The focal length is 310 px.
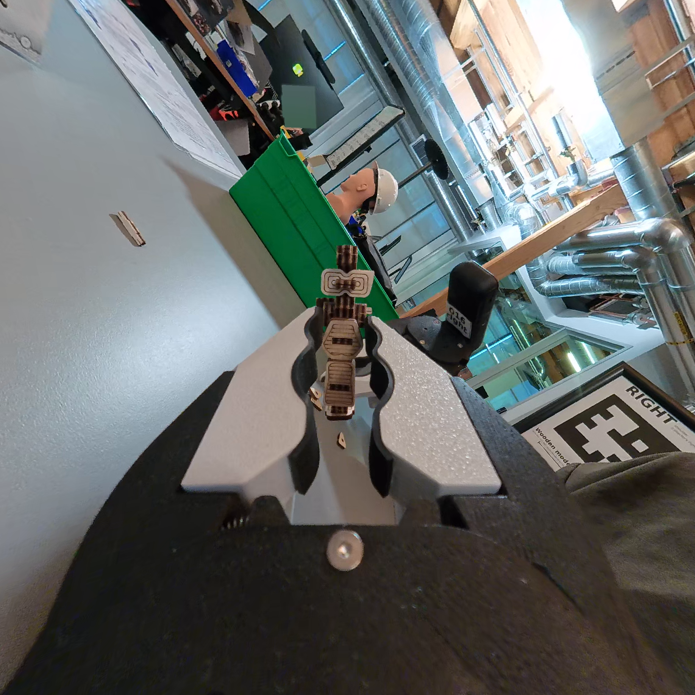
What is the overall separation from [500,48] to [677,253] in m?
3.330

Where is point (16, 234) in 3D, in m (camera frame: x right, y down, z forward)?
(-0.128, -0.044, 0.118)

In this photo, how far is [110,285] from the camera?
0.474 ft

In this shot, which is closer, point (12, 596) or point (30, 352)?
point (12, 596)

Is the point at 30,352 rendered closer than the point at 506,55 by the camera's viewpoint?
Yes

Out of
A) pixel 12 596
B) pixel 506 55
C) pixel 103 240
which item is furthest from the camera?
pixel 506 55

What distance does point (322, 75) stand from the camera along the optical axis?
486.0 centimetres

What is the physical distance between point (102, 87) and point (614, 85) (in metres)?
2.881

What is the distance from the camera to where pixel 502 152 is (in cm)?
407.7

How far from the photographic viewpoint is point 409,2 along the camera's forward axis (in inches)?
140.32

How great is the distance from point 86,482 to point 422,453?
102 mm

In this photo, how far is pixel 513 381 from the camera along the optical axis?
449.1 centimetres

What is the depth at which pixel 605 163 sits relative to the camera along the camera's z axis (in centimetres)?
233.6

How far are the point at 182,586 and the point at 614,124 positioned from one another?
2969mm

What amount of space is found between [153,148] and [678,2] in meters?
3.596

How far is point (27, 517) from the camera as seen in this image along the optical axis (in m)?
0.080

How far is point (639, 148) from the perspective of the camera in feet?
6.489

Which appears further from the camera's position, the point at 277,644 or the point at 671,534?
the point at 671,534

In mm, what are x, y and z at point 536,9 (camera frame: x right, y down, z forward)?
(1240, -2221, 1944)

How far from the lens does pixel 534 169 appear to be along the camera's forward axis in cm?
395.1

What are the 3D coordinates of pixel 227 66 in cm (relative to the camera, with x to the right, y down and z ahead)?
(-87.5, -206.3, 219.7)

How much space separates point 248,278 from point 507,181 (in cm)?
486.8

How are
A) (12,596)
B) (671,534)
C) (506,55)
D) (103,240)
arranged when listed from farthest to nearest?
(506,55), (671,534), (103,240), (12,596)
